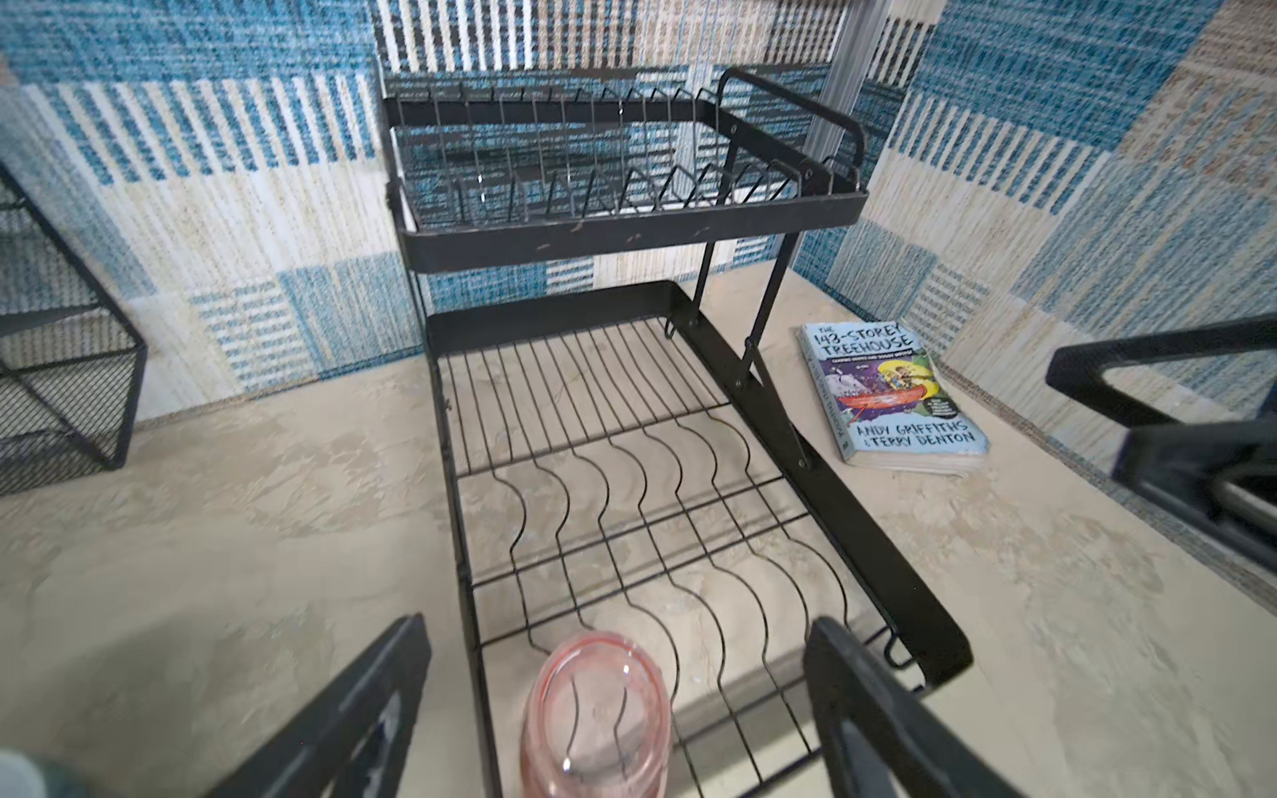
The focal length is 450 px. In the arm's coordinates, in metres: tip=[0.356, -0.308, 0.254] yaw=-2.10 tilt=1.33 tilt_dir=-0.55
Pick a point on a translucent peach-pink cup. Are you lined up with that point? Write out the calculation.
Translucent peach-pink cup: at (594, 718)
Where the gripper would land if lowered straight down: (589, 777)
Offset right in the image ≈ 0.002 m
Offset up in the image ≈ 0.019 m
Image right, in the arm's axes = (cos(yaw), sin(yaw)) = (cos(-2.10), sin(-2.10)) = (-0.505, -0.863)
Image up, in the arm's axes = (-sin(yaw), cos(yaw)) = (0.863, -0.505)
Move = offset right × image right + offset up × image up = 0.002 × (-0.505, -0.863) + 0.019 × (0.863, -0.505) = (0.015, -0.011) m
Goal = tip + move = (0.356, -0.308) + (0.015, -0.011) = (0.371, -0.319) m
Distance to move = √(0.015² + (-0.011)²) = 0.019 m
Lined up (within 0.02 m)? 0.019 < 0.02, so yes
